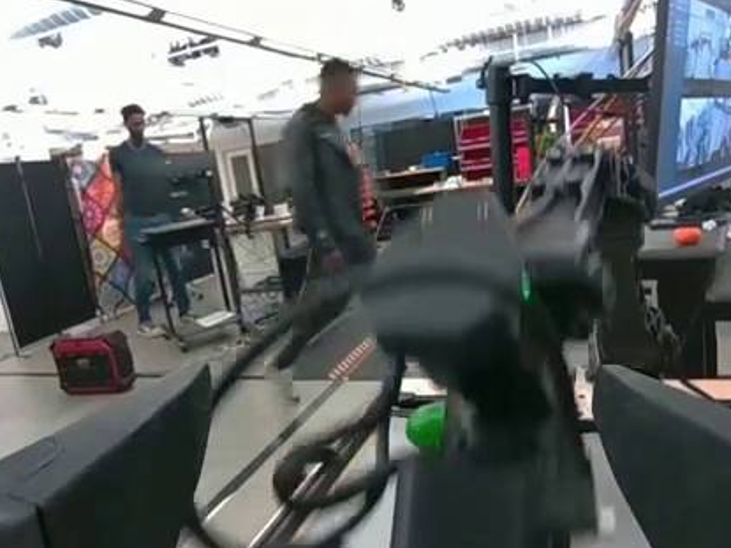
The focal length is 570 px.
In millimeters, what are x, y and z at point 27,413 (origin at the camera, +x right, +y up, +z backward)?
(-2260, -929, -3717)

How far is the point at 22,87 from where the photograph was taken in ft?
16.644

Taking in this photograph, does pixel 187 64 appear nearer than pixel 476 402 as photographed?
No

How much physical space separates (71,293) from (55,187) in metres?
0.945

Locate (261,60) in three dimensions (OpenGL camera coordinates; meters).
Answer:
(-1.039, 2.122, -5.714)

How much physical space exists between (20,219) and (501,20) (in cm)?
468.1

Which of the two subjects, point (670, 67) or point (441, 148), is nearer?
point (670, 67)

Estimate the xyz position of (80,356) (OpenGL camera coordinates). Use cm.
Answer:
(-201.0, -58.3, -394.8)

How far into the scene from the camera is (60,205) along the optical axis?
4.993 m

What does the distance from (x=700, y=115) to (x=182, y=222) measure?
372.0 centimetres

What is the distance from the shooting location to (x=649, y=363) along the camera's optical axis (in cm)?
67.6

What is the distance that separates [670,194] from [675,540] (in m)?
1.059

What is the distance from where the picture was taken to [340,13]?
211.96 inches

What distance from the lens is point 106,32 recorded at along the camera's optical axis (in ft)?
17.118

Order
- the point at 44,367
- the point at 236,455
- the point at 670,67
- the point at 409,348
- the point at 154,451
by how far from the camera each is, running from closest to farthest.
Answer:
the point at 154,451 < the point at 409,348 < the point at 670,67 < the point at 236,455 < the point at 44,367

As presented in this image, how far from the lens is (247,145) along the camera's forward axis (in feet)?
18.315

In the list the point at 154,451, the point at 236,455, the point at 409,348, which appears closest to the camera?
the point at 154,451

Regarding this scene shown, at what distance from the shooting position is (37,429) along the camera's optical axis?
3446 millimetres

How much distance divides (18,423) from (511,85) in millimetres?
3718

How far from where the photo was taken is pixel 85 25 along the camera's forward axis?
5.144m

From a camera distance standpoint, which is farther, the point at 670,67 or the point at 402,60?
the point at 402,60

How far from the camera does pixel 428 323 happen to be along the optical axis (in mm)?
189

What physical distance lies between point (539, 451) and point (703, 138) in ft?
3.605
